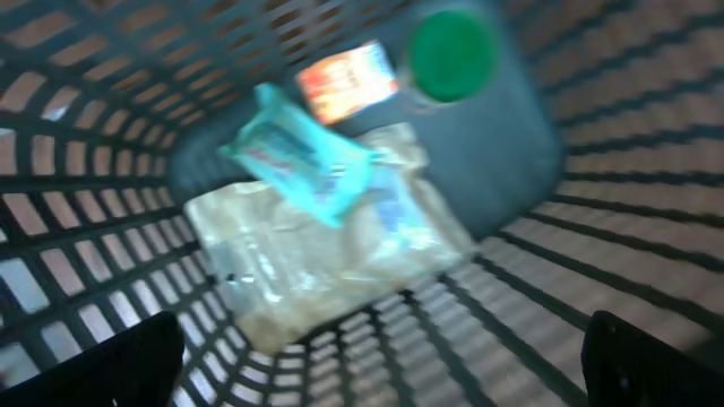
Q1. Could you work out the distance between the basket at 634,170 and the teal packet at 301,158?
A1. Approx. 0.274 meters.

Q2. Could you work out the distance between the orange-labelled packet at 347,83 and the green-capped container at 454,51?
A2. Approx. 0.102 meters.

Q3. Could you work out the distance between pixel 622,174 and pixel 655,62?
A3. Approx. 0.088 meters.

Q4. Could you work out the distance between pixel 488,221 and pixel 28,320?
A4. Approx. 0.349 meters.

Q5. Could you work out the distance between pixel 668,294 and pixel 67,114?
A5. Approx. 0.347 meters.

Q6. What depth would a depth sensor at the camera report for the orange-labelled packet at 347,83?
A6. Approx. 0.343 meters.

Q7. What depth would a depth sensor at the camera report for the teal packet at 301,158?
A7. Approx. 0.331 meters.

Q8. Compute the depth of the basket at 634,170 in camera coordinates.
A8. Approx. 0.288 meters.

